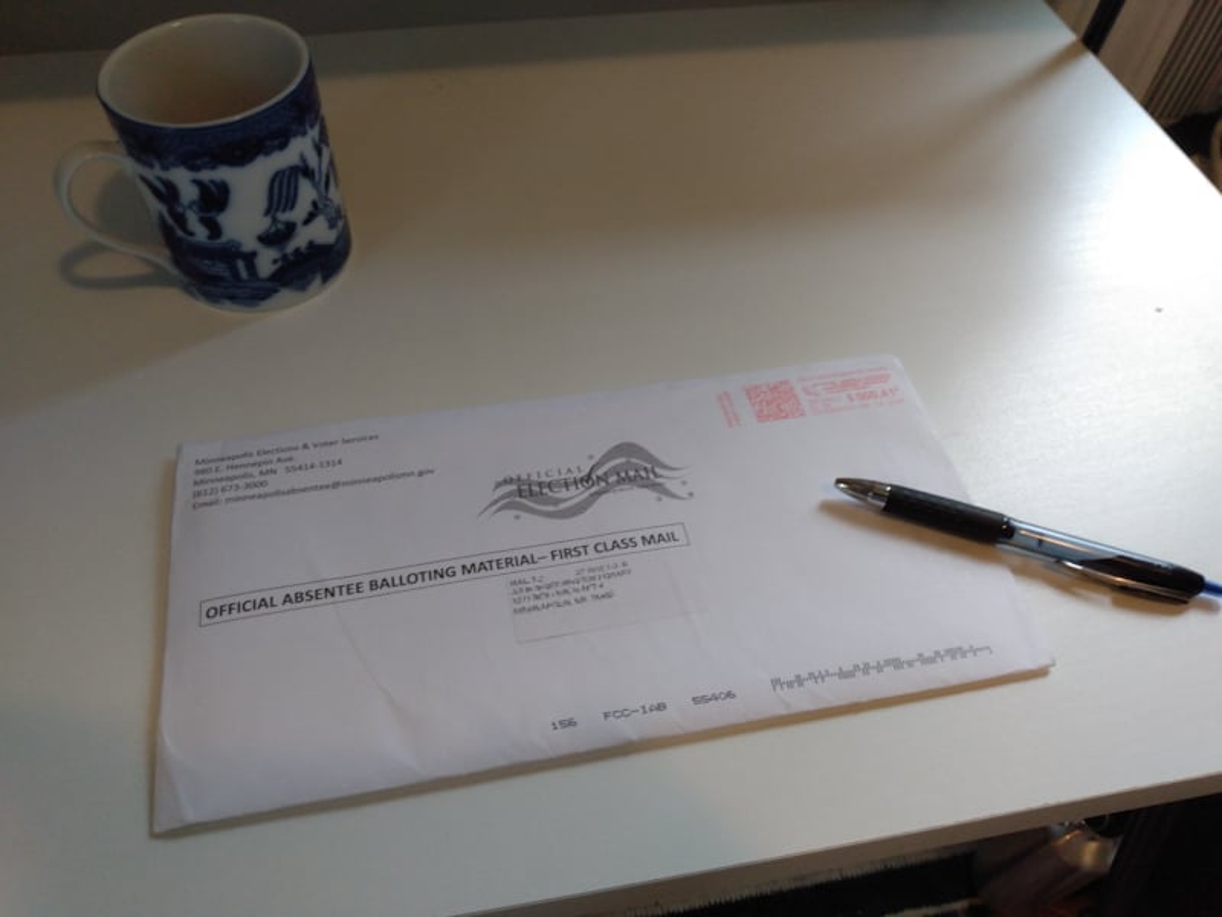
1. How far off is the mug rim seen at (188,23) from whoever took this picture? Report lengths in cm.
Maybe 47.3 cm.
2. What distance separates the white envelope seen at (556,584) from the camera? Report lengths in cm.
Its depth is about 41.9 cm.
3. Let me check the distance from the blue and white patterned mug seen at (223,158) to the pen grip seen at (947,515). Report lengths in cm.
~26.4 cm
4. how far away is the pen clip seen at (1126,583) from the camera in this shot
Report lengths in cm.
Somewhere near 42.2 cm.
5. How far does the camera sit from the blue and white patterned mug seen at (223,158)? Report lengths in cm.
It's about 43.5 cm away.
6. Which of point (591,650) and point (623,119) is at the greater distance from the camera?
I'd go with point (623,119).
